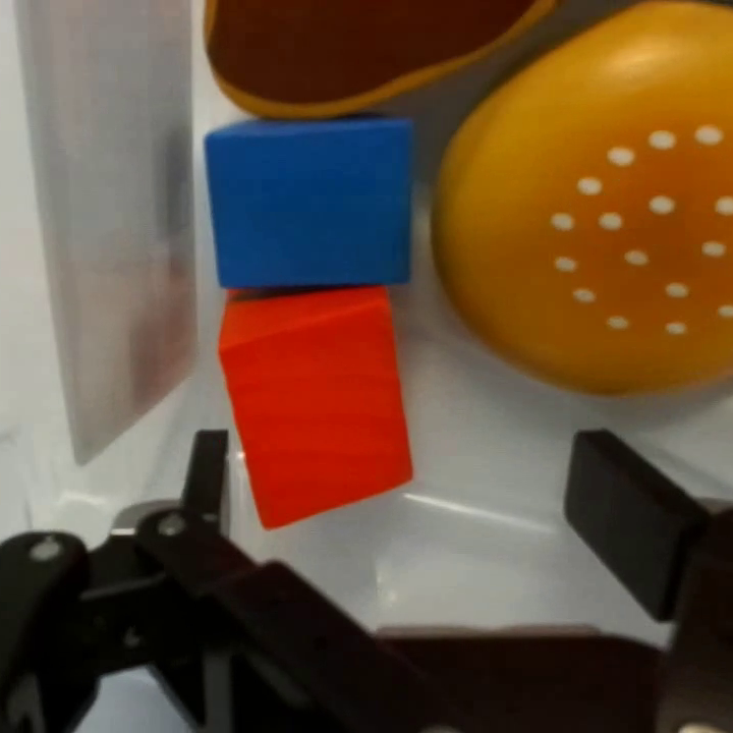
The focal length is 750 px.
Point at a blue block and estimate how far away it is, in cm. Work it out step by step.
Location: (311, 204)
Edge pixels: (209, 207), (412, 200)
Apparent size = √((412 − 209)² + (207 − 200)²) = 203 px
True size ≈ 3.7 cm
Depth = focal length × true size / apparent size = 750 × 3.7 / 203 = 13.7 cm
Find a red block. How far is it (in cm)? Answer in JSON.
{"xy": [320, 406], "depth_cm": 13.9}
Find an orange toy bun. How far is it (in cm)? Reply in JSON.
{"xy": [659, 204], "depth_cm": 12.0}
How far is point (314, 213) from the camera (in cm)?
13.8
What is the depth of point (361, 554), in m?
0.219
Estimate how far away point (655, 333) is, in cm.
13.0
